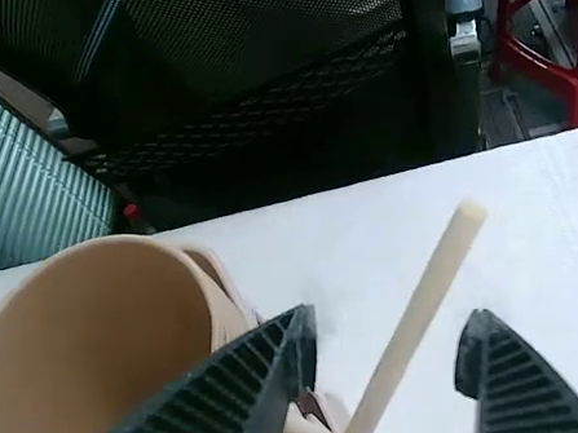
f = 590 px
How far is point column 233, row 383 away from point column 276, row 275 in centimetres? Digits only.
26.2
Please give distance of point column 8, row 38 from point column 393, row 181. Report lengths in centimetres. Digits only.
32.5
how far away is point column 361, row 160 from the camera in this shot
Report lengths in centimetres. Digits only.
61.5
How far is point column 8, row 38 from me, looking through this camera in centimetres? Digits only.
47.4
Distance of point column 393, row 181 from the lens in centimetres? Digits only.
37.1
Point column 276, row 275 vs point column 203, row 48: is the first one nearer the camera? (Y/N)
Y
